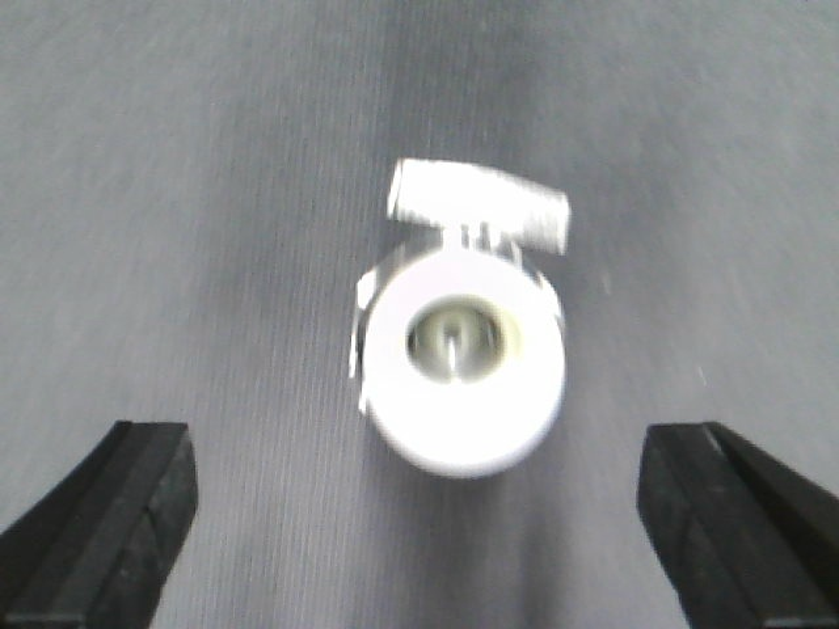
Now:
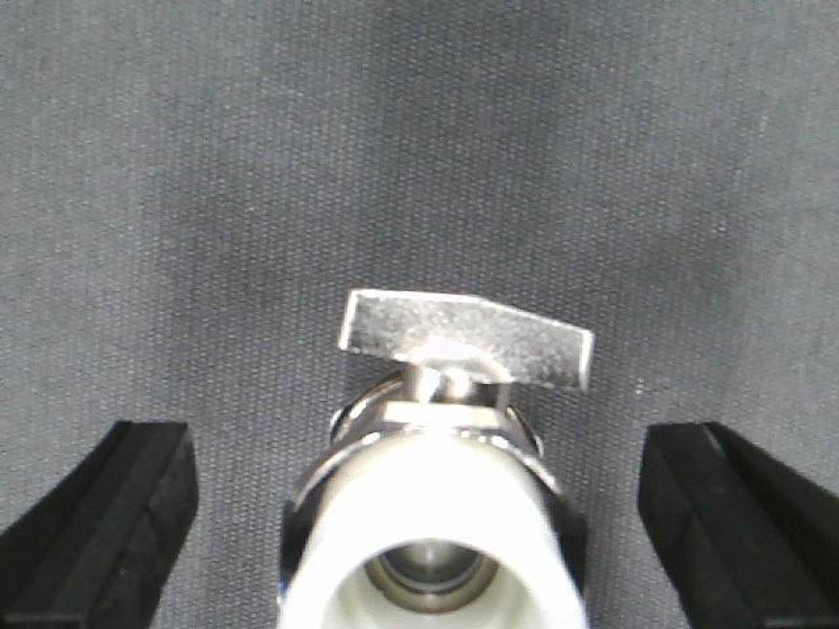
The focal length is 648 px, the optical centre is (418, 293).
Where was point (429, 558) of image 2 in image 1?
[470, 335]
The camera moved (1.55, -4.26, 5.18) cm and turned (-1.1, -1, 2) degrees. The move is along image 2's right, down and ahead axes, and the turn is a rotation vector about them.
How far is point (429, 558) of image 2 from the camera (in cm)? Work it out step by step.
Match in image 1: (470, 335)
Lens distortion: small
Corrected for the turn = (470, 335) rotated by (1.1, 1, -2) degrees = (483, 321)
Parallax in y = 321 - 558 = -237 px
Pixels from centre = 321 - 293 = 28 px
Depth = (focal length × move down - pixels from centre × move ahead) / parallax = (648 × (-4.26) - 28 × 5.18) / (-237) = (-2760.48 - 145.04) / (-237) = -2905.52 / (-237) = 12.3 cm
